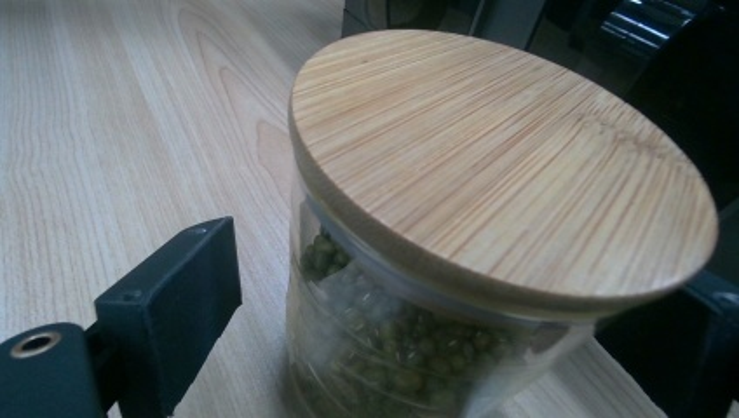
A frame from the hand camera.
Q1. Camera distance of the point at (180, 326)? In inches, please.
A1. 2.5 in

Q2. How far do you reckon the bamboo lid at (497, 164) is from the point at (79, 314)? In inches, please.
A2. 5.3 in

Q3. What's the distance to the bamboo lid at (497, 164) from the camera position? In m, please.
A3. 0.056 m

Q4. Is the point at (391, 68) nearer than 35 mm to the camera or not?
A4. no

